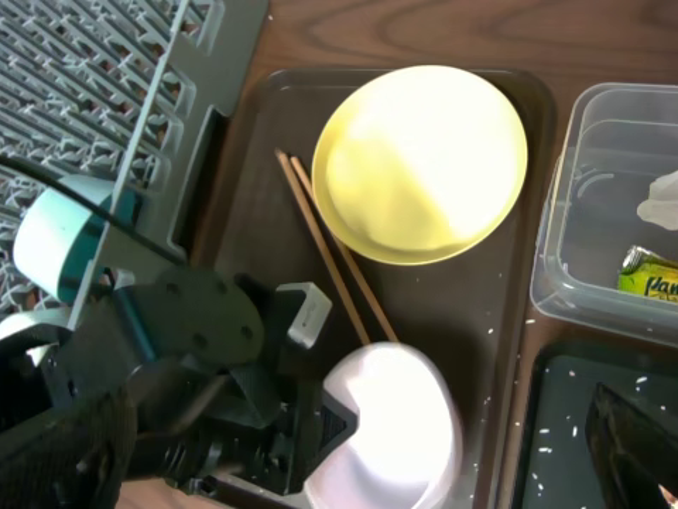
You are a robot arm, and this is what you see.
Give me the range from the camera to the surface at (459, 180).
Roughly 39.1 centimeters from the viewpoint.

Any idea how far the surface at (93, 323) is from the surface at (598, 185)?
Around 35.3 centimeters, point to point.

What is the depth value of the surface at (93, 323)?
I'd estimate 19.4 centimeters.

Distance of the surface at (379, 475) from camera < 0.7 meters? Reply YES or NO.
YES

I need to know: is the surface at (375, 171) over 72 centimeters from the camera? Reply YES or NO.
NO

